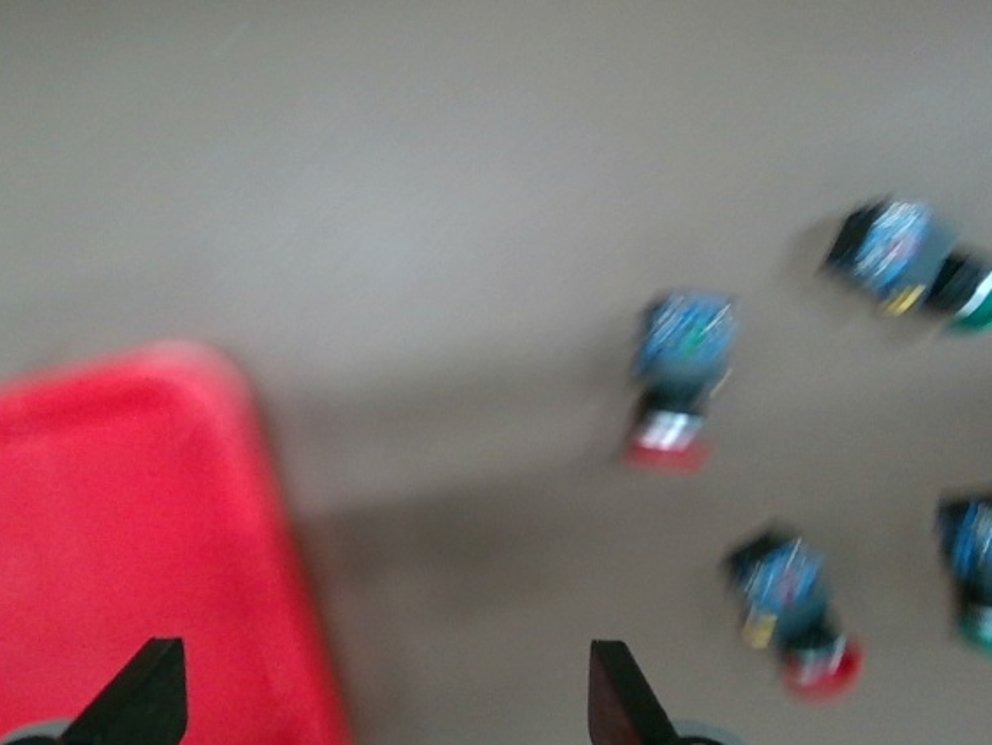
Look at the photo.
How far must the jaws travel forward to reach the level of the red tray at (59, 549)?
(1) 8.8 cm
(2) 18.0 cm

2

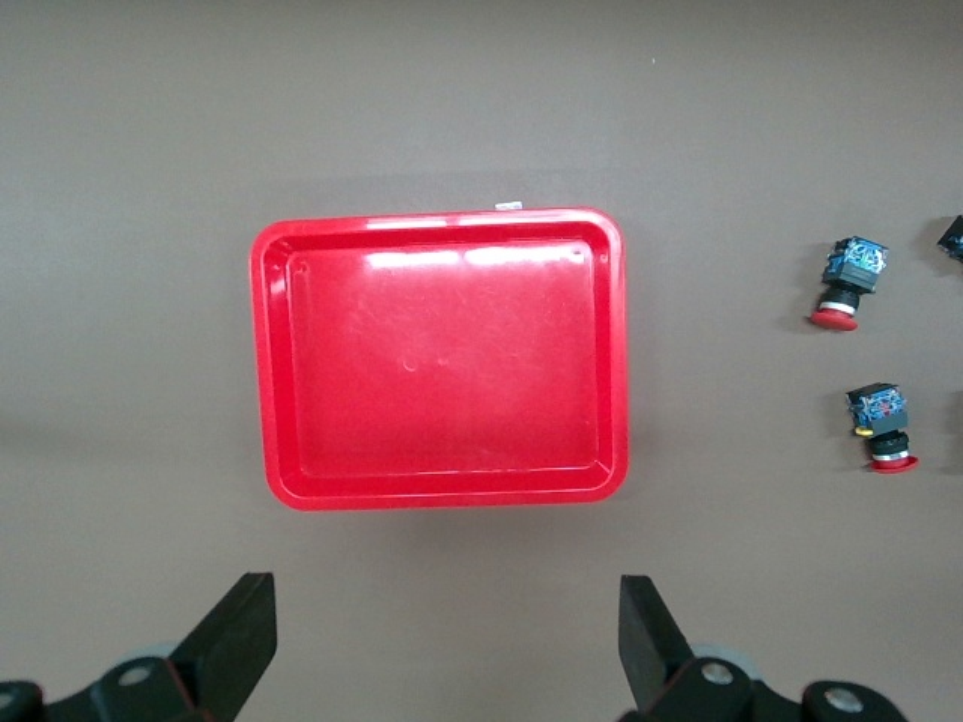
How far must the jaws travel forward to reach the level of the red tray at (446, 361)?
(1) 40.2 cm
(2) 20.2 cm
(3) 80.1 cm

1

